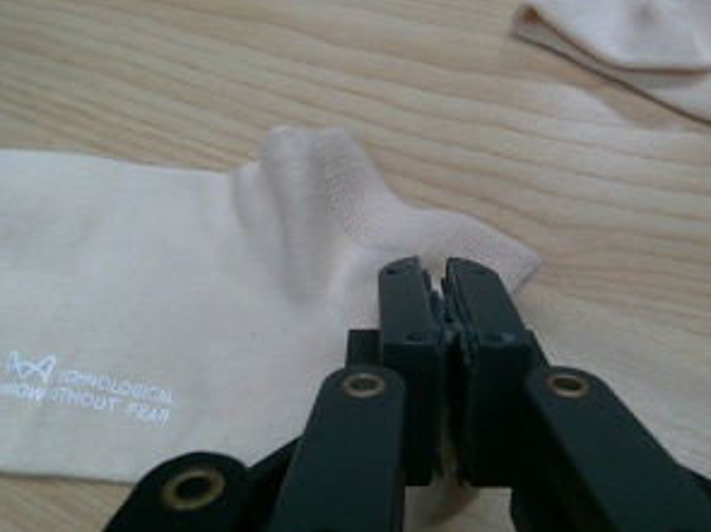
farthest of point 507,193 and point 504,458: Point 507,193
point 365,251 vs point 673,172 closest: Point 365,251
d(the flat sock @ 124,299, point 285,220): 48 millimeters
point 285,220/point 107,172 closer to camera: Point 285,220
